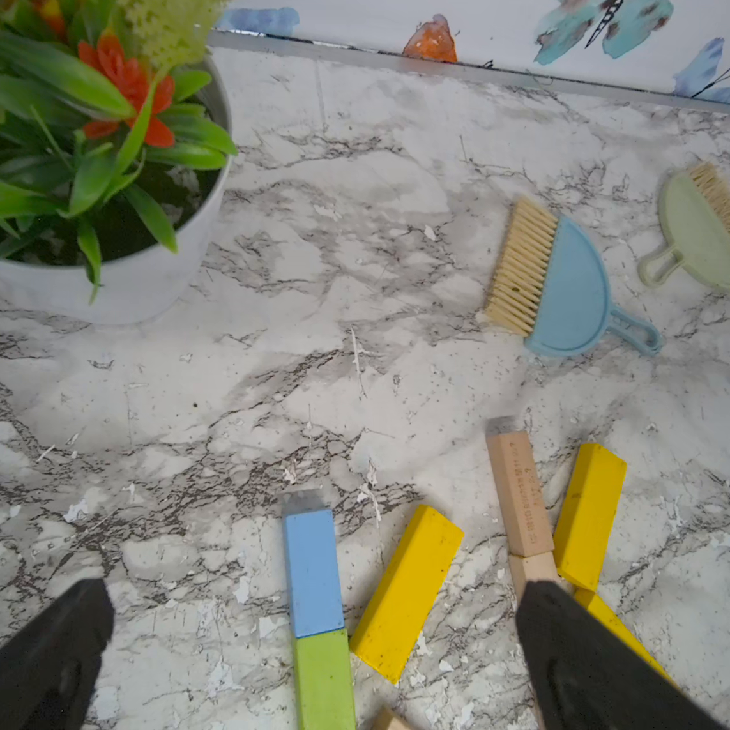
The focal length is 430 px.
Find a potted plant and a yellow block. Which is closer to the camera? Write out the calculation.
Potted plant: pixel (34, 92), depth ≈ 10.9 cm
Yellow block: pixel (392, 622), depth ≈ 24.9 cm
Depths: 10.9 < 24.9
Closer to the camera: potted plant
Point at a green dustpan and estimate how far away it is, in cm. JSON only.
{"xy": [699, 249], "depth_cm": 40.5}
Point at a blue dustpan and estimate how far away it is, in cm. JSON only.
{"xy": [580, 313], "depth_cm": 35.1}
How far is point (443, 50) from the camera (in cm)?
39.9
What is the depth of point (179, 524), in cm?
24.8
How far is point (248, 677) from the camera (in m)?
0.239
